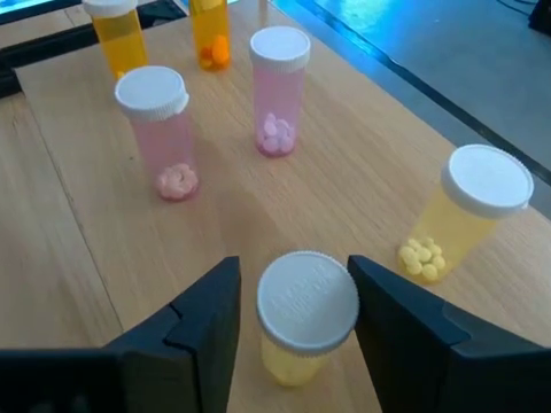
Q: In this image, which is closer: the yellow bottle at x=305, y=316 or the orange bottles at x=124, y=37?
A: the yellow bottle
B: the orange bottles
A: A
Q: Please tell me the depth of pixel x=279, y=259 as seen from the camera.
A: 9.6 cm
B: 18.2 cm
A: A
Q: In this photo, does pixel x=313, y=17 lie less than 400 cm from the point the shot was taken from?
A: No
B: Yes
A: B
